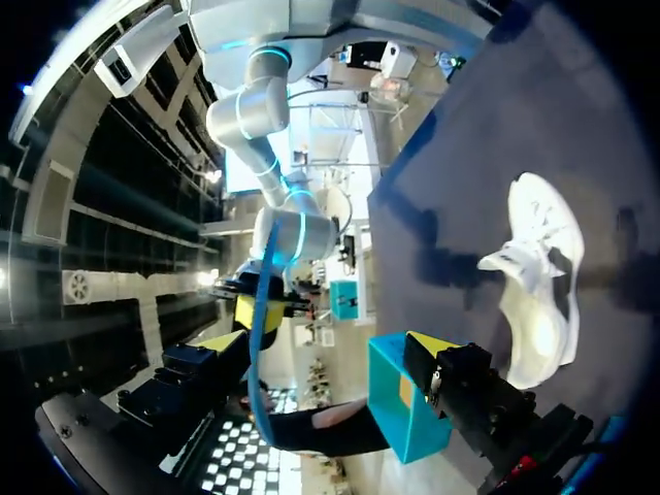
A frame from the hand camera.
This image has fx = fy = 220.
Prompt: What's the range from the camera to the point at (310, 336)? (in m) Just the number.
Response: 7.392

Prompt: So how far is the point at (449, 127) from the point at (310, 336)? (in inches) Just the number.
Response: 306.5

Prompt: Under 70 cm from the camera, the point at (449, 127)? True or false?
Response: true

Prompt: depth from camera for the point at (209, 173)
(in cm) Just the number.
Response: 634.2

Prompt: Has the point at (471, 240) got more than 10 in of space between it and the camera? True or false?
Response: true

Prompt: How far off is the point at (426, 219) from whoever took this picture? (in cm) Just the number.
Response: 56.7

